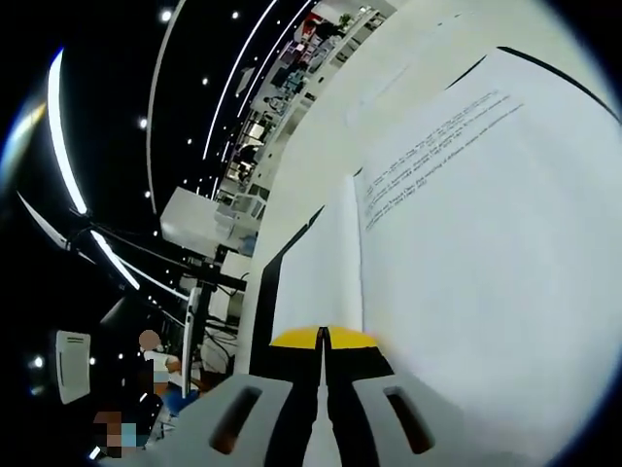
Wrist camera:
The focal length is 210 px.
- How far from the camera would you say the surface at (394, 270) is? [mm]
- Roughly 103 millimeters
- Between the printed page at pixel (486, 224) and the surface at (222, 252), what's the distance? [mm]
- Roughly 4813 millimeters
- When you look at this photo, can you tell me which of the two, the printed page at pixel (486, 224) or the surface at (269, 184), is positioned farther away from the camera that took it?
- The surface at (269, 184)
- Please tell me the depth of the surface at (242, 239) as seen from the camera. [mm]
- Roughly 4007 millimeters
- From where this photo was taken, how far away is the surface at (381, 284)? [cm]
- Roughly 10.8 centimeters
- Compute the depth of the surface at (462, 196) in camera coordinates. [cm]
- Roughly 7.7 centimeters
